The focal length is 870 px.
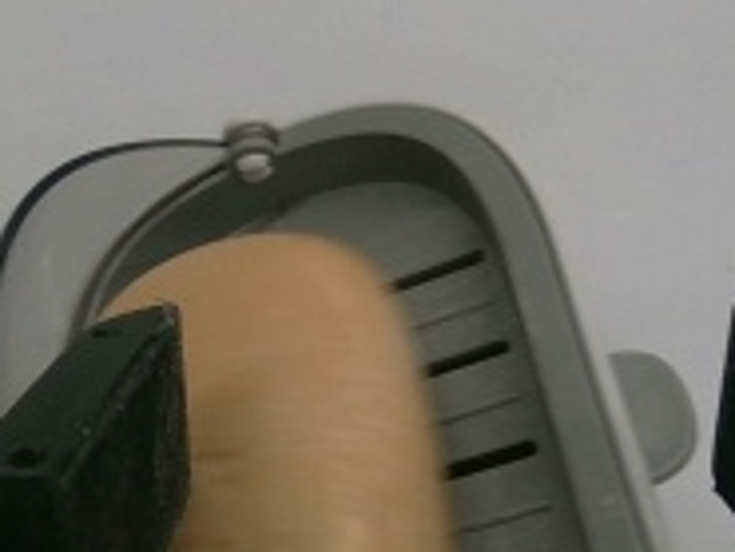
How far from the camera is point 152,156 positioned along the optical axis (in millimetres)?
142

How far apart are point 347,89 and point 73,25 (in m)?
0.075

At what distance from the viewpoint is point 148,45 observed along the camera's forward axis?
0.748 feet

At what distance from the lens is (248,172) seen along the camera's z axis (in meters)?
0.149

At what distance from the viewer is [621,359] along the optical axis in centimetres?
12.3

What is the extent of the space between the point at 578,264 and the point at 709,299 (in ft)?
0.099

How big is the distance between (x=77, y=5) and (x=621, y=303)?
0.162 m

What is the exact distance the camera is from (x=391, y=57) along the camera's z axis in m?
0.231

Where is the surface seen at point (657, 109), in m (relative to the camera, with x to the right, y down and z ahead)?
(0.076, -0.043, 0.227)

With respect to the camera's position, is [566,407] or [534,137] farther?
[534,137]

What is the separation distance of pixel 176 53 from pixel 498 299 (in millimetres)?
129

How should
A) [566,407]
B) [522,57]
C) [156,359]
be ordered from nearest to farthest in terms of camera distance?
[156,359] → [566,407] → [522,57]

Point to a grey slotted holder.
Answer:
[554,434]

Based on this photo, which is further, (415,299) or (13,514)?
(415,299)

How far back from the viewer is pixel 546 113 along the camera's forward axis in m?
0.224

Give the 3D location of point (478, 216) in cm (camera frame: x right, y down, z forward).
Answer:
(1.8, -1.0, 14.3)

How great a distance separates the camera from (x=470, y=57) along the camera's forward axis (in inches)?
9.19

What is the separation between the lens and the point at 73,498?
0.065 m
